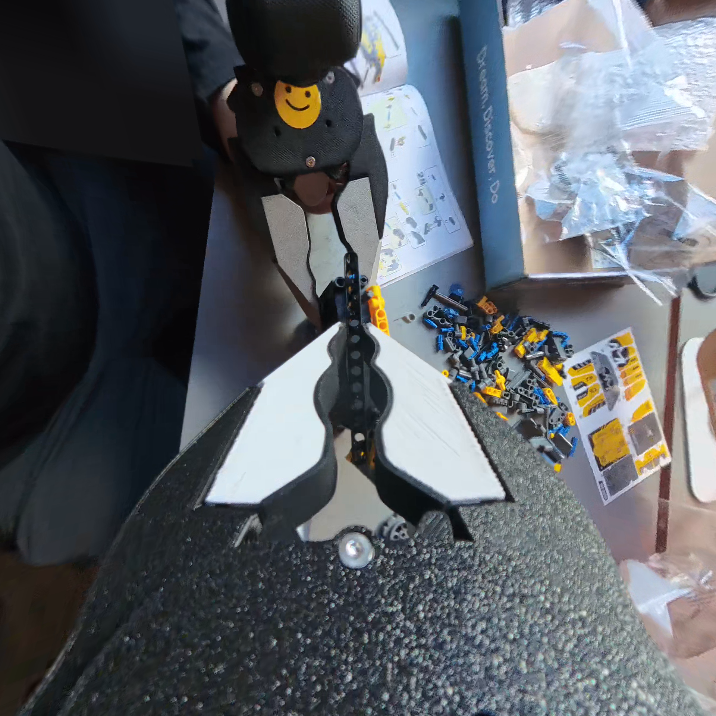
(1) How far is the spot at <422, 676> from the spot at <414, 335>?
A) 13.6 centimeters
B) 29.0 centimeters
C) 131.8 centimeters
D) 61.8 centimeters
Solution: B
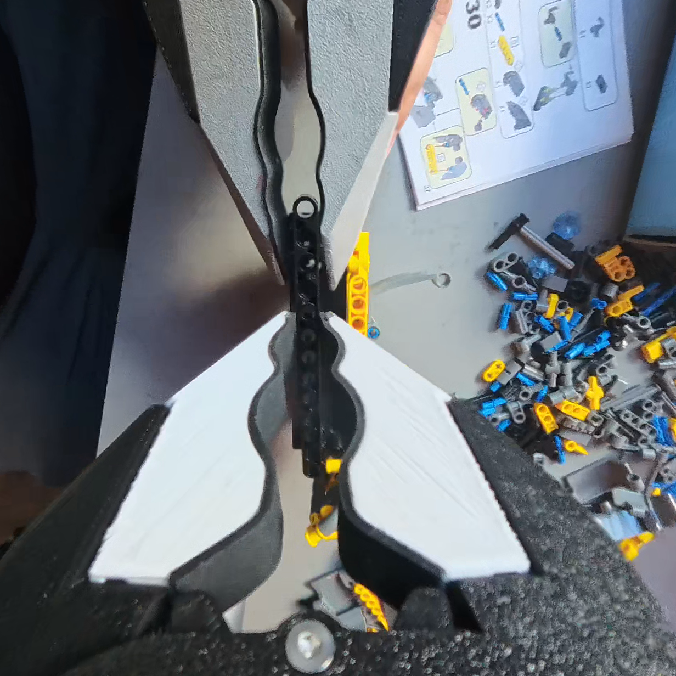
(2) How far is the spot at <449, 541> from the spot at <281, 336>?
A) 7.0 centimeters
B) 4.0 centimeters
C) 21.8 centimeters
D) 12.4 centimeters
Solution: A
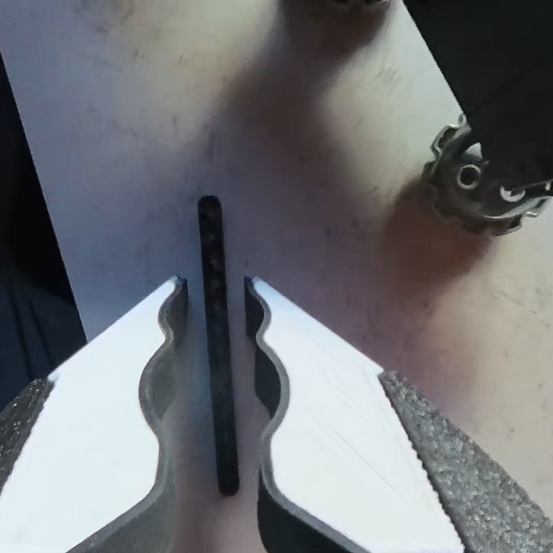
(3) How far is the spot at <446, 380> from the spot at <31, 241>?
A) 7.0 centimeters
B) 25.9 centimeters
C) 10.8 centimeters
D) 16.7 centimeters
Solution: B
